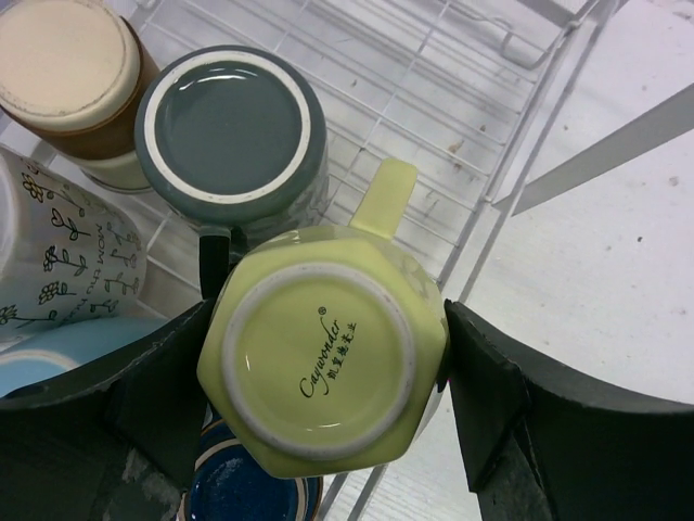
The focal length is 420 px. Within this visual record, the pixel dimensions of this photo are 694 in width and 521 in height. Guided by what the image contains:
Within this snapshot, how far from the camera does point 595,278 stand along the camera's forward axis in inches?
12.80

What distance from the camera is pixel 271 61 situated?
19.0 centimetres

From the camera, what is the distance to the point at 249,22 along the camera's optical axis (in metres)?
0.336

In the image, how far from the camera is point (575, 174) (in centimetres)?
18.5

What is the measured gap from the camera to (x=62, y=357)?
149mm

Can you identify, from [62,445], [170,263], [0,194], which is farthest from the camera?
[170,263]

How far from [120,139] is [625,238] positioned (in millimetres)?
355

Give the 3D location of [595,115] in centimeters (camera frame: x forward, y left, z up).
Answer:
(34.8, -20.1, 12.3)

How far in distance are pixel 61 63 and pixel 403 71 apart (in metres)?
0.240

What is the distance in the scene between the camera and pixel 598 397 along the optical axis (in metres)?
0.067

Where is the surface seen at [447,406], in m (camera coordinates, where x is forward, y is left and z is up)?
(0.302, -0.067, -0.102)

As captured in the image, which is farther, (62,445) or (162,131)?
(162,131)

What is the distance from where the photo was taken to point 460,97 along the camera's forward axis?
1.118 ft

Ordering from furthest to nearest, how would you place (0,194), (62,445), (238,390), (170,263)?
(170,263) → (0,194) → (238,390) → (62,445)

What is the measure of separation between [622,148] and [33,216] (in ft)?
0.726

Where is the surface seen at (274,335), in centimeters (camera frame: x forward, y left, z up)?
(10.7, 2.0, -1.8)

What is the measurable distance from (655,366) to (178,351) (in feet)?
1.140

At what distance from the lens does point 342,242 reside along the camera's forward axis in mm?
111

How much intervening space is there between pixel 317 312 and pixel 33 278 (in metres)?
0.126

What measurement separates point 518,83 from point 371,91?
0.124m

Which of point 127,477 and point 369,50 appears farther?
point 369,50

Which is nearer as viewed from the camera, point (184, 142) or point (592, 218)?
point (184, 142)

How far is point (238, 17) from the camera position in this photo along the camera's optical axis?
336mm
